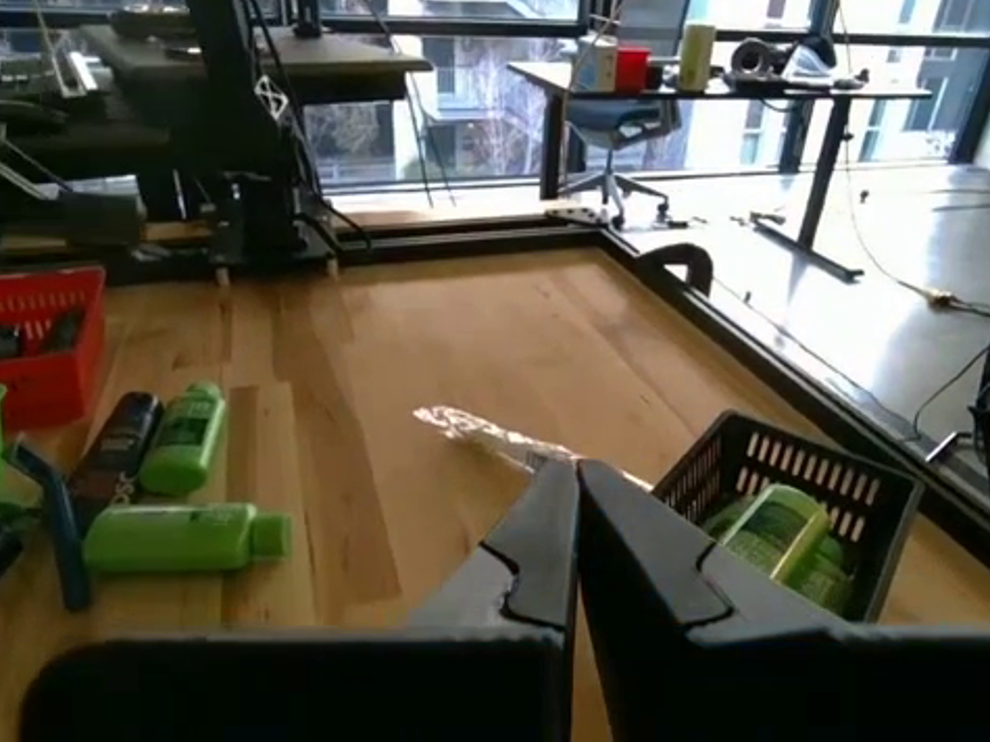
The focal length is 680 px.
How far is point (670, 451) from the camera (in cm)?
46.2
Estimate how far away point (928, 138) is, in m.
4.614
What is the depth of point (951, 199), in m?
4.147
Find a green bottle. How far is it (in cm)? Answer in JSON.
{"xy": [176, 470], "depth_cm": 39.0}
